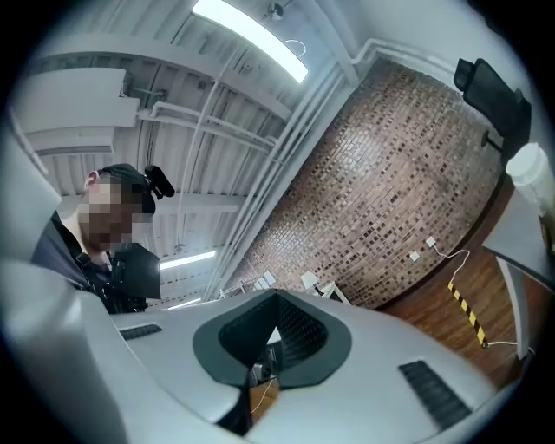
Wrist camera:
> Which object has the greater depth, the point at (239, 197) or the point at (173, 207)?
Out of the point at (239, 197) and the point at (173, 207), the one further from the camera is the point at (239, 197).
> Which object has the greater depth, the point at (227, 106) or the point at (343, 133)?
Out of the point at (227, 106) and the point at (343, 133), the one further from the camera is the point at (343, 133).
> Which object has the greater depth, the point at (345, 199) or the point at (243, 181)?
Out of the point at (345, 199) and the point at (243, 181), the one further from the camera is the point at (243, 181).
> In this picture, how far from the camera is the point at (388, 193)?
The distance from the camera to the point at (388, 193) is 1.2 meters.
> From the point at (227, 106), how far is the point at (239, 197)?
The distance from the point at (227, 106) to the point at (239, 197) is 1.6 meters.
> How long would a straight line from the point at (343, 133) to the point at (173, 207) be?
The 3D distance between the point at (343, 133) and the point at (173, 207) comes to 2.5 meters.
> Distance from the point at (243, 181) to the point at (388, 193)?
The point at (388, 193) and the point at (243, 181) are 2.2 meters apart.
